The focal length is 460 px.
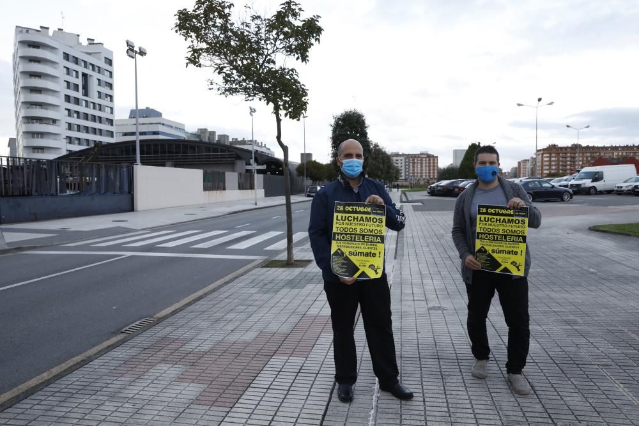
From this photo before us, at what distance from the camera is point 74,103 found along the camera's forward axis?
253 feet

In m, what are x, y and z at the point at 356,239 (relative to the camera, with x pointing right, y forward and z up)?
(0.27, 3.33, -0.19)

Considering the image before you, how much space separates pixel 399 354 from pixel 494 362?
0.81 metres

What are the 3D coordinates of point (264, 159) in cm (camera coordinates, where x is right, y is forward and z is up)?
(-670, 5669, 658)

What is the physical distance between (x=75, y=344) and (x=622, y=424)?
4.94m

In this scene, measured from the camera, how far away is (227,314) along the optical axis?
5.74 m

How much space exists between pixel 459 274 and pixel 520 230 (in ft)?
14.8

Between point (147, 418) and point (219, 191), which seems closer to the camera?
point (147, 418)

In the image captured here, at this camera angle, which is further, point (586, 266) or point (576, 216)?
point (576, 216)

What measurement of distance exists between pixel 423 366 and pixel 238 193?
3974 cm

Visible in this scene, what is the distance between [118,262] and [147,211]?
16.9 m

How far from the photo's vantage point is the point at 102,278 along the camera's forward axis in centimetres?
827

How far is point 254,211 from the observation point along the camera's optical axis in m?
28.5

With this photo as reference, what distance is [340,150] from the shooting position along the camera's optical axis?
11.4 ft

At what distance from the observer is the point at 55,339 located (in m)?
5.08

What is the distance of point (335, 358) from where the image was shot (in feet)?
11.4

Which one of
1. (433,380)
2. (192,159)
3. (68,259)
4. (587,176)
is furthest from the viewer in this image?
(192,159)

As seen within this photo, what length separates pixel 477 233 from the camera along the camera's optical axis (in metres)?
3.58

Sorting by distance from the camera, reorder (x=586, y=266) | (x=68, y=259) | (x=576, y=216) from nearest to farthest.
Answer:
(x=586, y=266) < (x=68, y=259) < (x=576, y=216)

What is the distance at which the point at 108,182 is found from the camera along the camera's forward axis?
23.5 metres

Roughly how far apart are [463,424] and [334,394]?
3.12 feet

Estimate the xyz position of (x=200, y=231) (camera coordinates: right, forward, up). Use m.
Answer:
(-4.17, 16.17, -0.65)

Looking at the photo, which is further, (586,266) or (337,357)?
(586,266)
